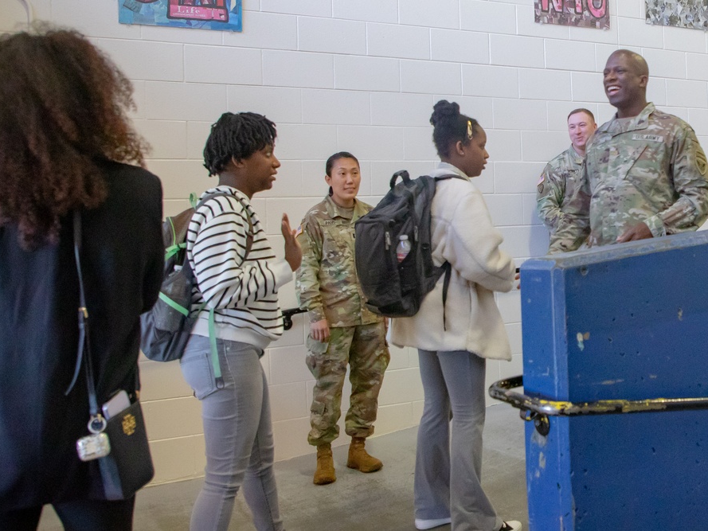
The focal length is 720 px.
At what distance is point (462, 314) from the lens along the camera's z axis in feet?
8.00

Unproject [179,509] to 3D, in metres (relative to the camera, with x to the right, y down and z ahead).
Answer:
(-0.76, 1.06, 3.12)

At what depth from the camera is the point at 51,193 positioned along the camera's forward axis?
3.71ft

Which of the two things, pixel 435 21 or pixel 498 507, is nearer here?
pixel 498 507

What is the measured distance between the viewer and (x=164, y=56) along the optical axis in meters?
3.43

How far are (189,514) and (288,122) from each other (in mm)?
1950

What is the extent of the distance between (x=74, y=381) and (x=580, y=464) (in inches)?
35.7

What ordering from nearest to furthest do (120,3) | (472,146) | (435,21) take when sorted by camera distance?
1. (472,146)
2. (120,3)
3. (435,21)

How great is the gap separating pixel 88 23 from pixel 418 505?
2563 mm

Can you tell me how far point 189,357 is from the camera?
6.60ft

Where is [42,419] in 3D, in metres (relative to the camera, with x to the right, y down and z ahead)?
(-0.48, 0.24, 1.11)

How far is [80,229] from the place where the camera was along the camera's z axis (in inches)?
45.6

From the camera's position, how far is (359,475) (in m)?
3.44

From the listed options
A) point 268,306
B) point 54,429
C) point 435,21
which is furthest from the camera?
point 435,21

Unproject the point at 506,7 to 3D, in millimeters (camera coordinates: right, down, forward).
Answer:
(904, -1534, 4248)

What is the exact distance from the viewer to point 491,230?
2382 millimetres

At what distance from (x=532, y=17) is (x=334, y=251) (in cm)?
204

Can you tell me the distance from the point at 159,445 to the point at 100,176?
253 centimetres

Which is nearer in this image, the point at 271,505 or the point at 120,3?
the point at 271,505

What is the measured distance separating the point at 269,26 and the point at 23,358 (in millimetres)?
2868

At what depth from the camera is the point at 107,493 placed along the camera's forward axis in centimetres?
116

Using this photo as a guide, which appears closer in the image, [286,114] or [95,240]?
[95,240]

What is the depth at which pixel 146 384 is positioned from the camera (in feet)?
11.2
